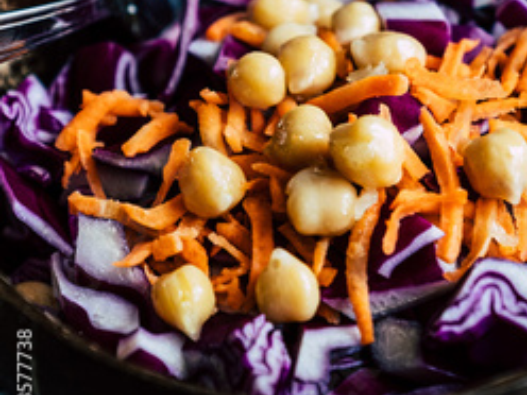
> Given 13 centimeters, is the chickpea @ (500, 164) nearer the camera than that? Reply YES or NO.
NO
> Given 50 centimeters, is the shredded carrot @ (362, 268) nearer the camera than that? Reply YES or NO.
YES
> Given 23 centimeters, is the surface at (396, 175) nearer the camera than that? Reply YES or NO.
NO
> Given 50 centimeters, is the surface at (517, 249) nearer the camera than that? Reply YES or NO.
YES
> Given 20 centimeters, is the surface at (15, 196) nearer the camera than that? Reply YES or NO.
NO
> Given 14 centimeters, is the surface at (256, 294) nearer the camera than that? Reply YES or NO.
NO
